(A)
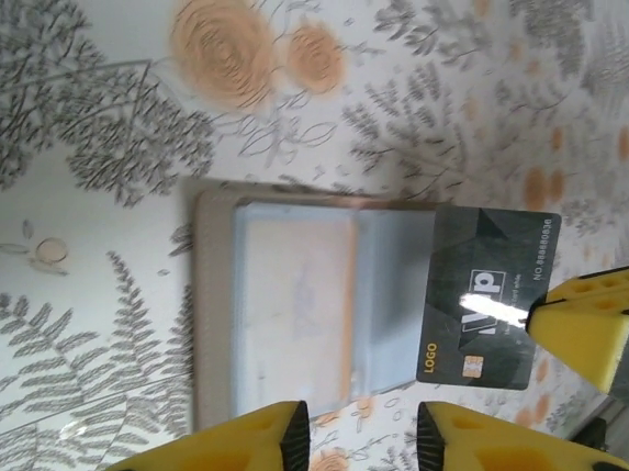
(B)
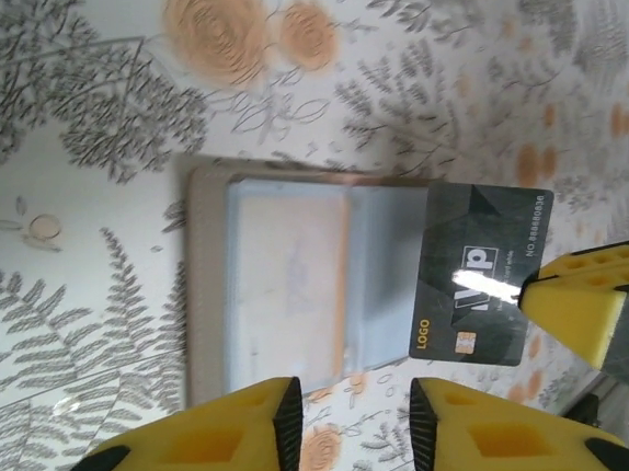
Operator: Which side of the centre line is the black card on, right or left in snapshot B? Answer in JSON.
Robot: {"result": "right"}
